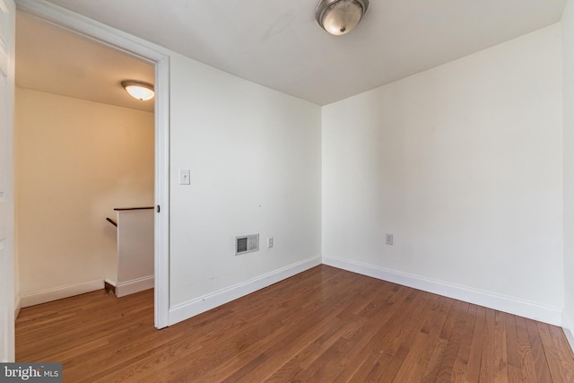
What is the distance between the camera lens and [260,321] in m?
1.86

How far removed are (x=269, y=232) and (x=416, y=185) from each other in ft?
5.48

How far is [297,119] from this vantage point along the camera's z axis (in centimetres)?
295

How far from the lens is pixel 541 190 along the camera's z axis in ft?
5.80

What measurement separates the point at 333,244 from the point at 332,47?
2335 mm

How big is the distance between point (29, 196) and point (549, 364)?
4.42m

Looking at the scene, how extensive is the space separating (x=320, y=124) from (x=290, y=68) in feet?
3.89

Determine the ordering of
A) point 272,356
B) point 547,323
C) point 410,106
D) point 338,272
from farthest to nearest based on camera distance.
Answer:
point 338,272 → point 410,106 → point 547,323 → point 272,356

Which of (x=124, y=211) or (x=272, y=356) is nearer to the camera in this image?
(x=272, y=356)

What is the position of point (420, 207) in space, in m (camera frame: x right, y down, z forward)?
(1.39, 0.17, 2.38)

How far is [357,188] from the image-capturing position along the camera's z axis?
114 inches

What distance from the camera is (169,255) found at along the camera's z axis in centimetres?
187

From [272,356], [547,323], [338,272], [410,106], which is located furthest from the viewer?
[338,272]

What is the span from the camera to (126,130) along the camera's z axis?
2920mm

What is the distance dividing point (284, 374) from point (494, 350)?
4.51 ft

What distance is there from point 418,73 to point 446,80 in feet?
0.92

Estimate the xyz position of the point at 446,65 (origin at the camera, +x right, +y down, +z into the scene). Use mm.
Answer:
(1528, -1205, 2189)

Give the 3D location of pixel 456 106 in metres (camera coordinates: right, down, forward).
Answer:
(1.60, -0.80, 2.15)

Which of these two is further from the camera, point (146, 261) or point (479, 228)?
point (146, 261)

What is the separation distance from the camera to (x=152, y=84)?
2.37 metres

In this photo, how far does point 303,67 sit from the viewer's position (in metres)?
2.21

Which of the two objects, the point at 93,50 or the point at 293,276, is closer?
the point at 93,50

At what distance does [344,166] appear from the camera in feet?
9.93
